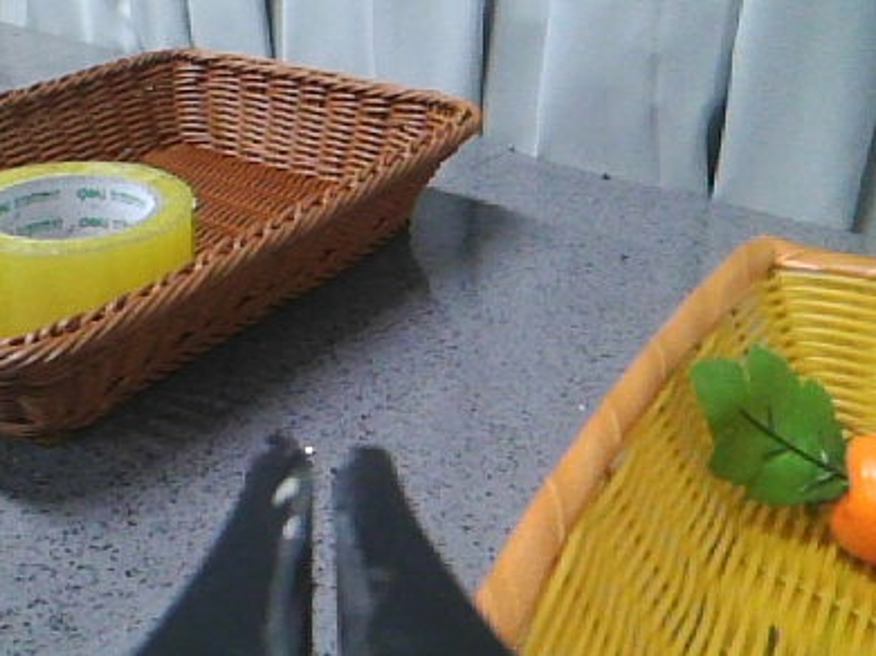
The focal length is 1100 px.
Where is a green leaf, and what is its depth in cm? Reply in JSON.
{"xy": [773, 421], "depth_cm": 36.1}
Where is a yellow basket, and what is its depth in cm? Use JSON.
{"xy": [701, 623], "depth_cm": 32.3}
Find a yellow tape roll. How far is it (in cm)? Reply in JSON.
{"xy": [3, 268], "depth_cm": 43.5}
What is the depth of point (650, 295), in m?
0.543
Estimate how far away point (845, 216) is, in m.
0.622
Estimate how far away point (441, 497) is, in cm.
39.8
